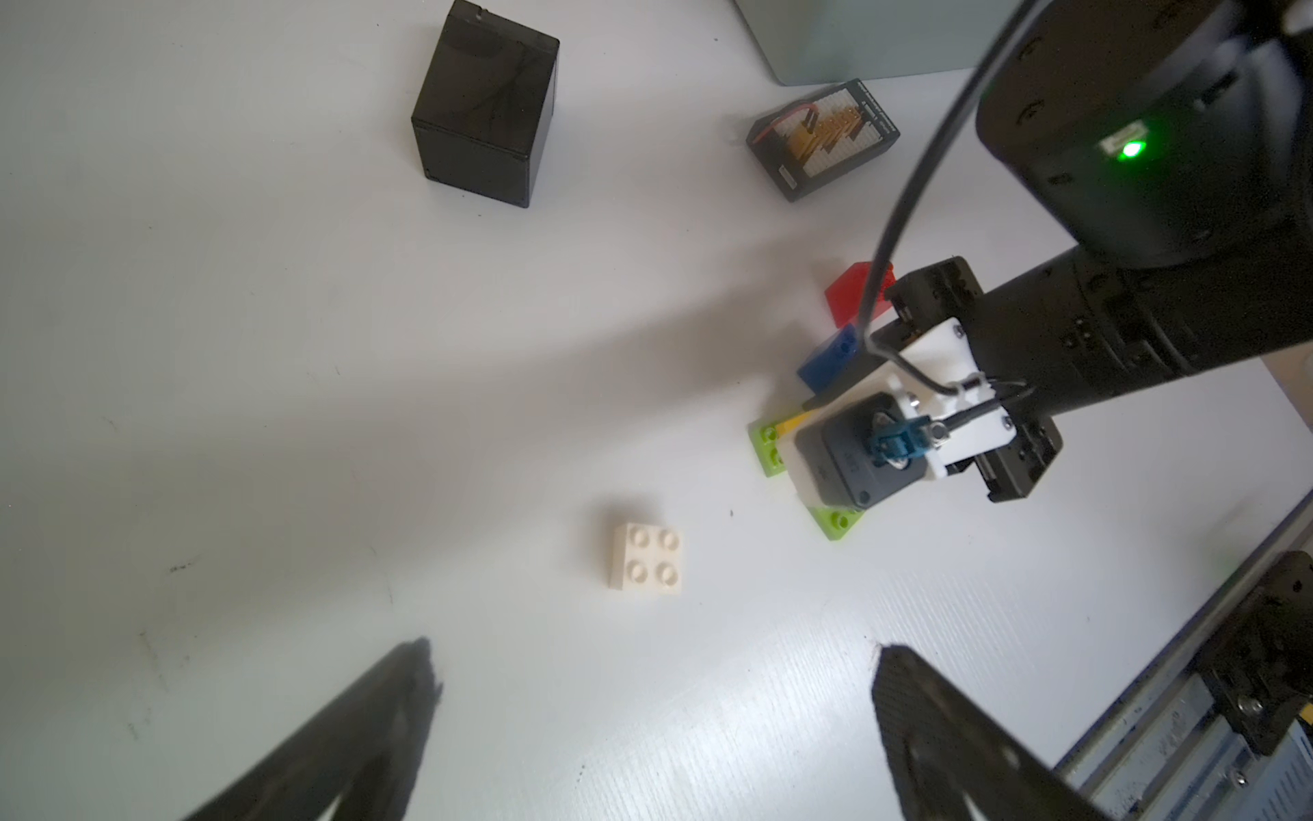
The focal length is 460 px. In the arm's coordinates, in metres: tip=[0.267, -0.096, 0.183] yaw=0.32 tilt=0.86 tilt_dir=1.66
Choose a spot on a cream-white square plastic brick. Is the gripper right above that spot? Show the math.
Cream-white square plastic brick: pixel (645, 554)
Where the gripper would land: (574, 620)
Offset right in the picture ≈ 0.030 m
Offset up in the picture ≈ 0.030 m
Picture right, in the arm's axes = (cos(yaw), sin(yaw)) = (cos(0.32), sin(0.32)) = (0.949, 0.315)
Picture up, in the arm's axes = (-sin(yaw), cos(yaw)) = (-0.315, 0.949)
Move = offset right · picture right + offset up · picture up = 0.030 · (0.949, 0.315) + 0.030 · (-0.315, 0.949) = (0.019, 0.038) m
Target = tip + move = (0.267, -0.096) + (0.019, 0.038) = (0.286, -0.058) m
Distance to move = √(0.019² + 0.038²) = 0.042 m
Lined up (within 0.02 m)? 0.042 ≥ 0.02, so no
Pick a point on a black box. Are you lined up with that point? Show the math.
Black box: pixel (481, 118)
Where the gripper would land: (574, 620)
Offset right in the picture ≈ -0.075 m
Offset up in the picture ≈ 0.261 m
Picture right, in the arm's axes = (cos(yaw), sin(yaw)) = (cos(0.32), sin(0.32)) = (0.949, 0.315)
Picture up, in the arm's axes = (-sin(yaw), cos(yaw)) = (-0.315, 0.949)
Move = offset right · picture right + offset up · picture up = -0.075 · (0.949, 0.315) + 0.261 · (-0.315, 0.949) = (-0.153, 0.224) m
Target = tip + move = (0.267, -0.096) + (-0.153, 0.224) = (0.114, 0.128) m
Distance to move = √((-0.153)² + 0.224²) = 0.271 m
Lined up (within 0.02 m)? 0.271 ≥ 0.02, so no
